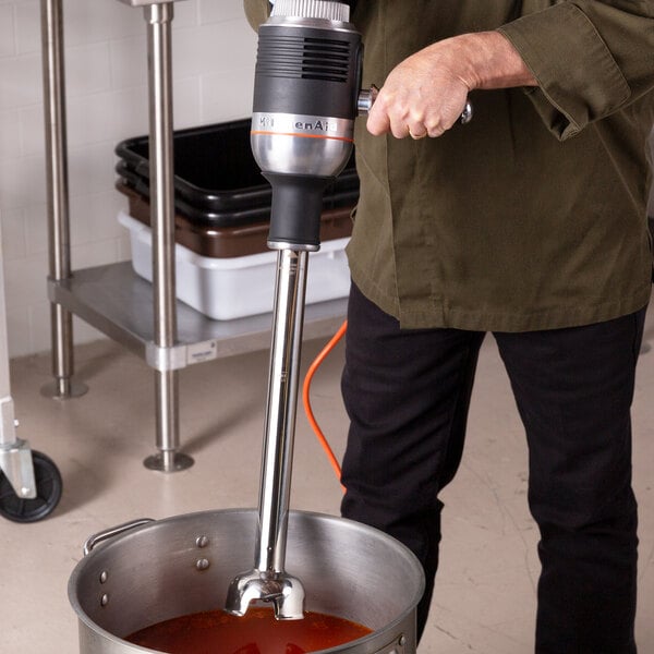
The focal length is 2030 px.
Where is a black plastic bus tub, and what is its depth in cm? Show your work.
Location: (218, 176)
Opposite edges: (120, 160), (355, 197)
Size in the image = sqrt((355 - 120)^2 + (197 - 160)^2) = 238 px
Actual size ≈ 43.5 cm
Depth = focal length * actual size / size in the image = 2030 * 43.5 / 238 = 371.0 cm
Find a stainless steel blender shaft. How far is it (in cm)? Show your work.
Location: (278, 451)
Opposite edges: (275, 615), (294, 252)
Size in the image = sqrt((294 - 275)^2 + (615 - 252)^2) = 363 px
Actual size ≈ 34.7 cm
Depth = focal length * actual size / size in the image = 2030 * 34.7 / 363 = 194.1 cm
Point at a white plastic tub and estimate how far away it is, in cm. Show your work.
Location: (238, 275)
Opposite edges: (133, 266), (349, 286)
Size in the image = sqrt((349 - 133)^2 + (286 - 266)^2) = 217 px
Actual size ≈ 37.6 cm
Depth = focal length * actual size / size in the image = 2030 * 37.6 / 217 = 351.7 cm
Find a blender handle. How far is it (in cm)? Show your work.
Location: (374, 93)
Opposite edges: (358, 98), (472, 113)
Size in the image = sqrt((472 - 358)^2 + (113 - 98)^2) = 115 px
Actual size ≈ 11.0 cm
Depth = focal length * actual size / size in the image = 2030 * 11.0 / 115 = 194.2 cm
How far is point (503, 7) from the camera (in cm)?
216.4
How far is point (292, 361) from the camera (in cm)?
193.6
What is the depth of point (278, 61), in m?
1.922
